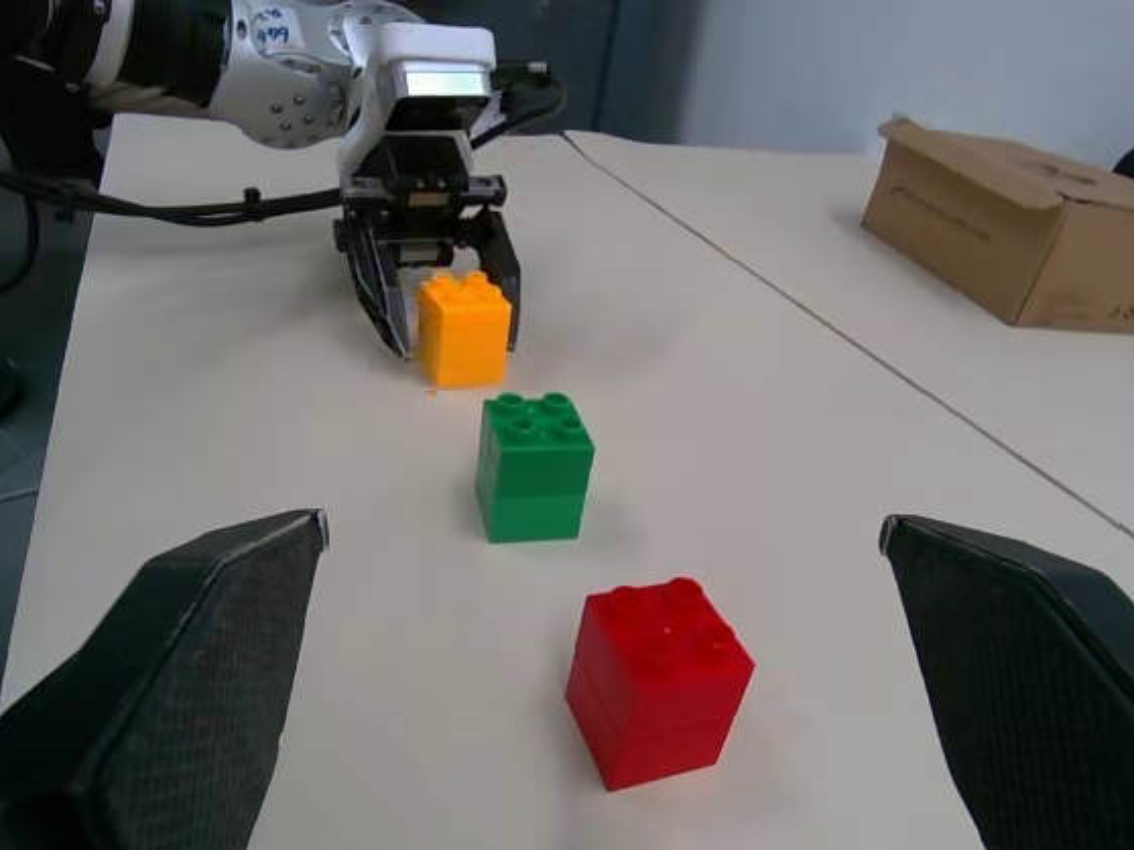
Prompt: would the orange cube at 466,314 be more than 20 millimetres across
Return JSON.
Response: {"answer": true}

Prompt: How far does the camera sit from the orange cube at 466,314, in millimetres? Roughly is fine. Return JSON.
Response: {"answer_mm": 321}

